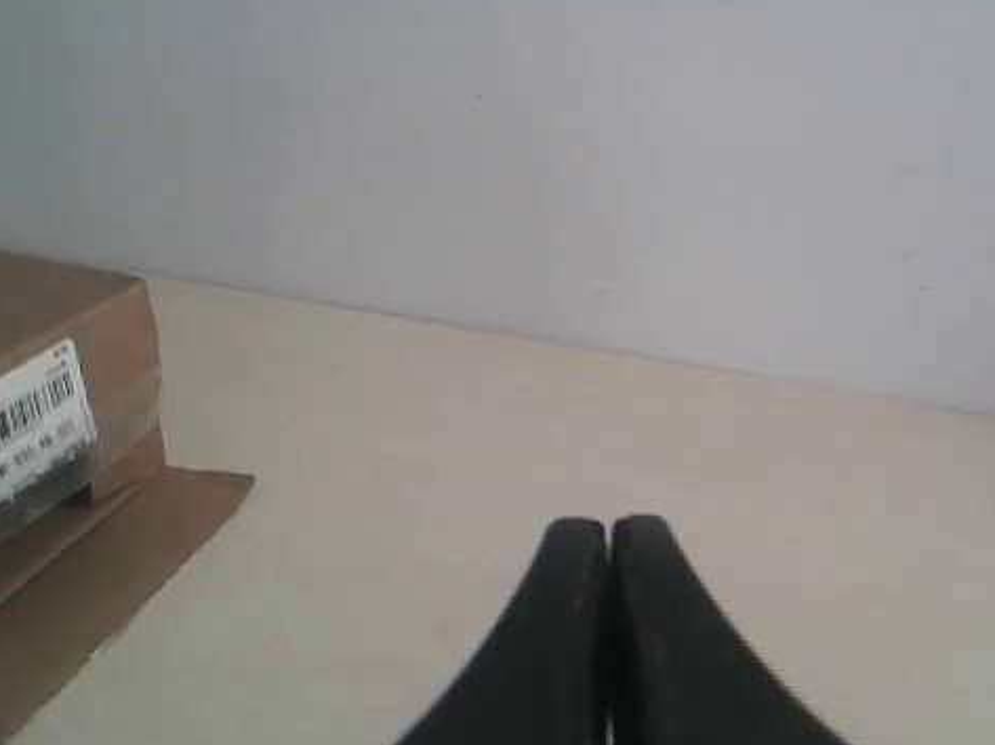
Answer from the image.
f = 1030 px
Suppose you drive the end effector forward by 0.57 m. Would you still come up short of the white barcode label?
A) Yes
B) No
B
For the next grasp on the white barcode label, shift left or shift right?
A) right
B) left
B
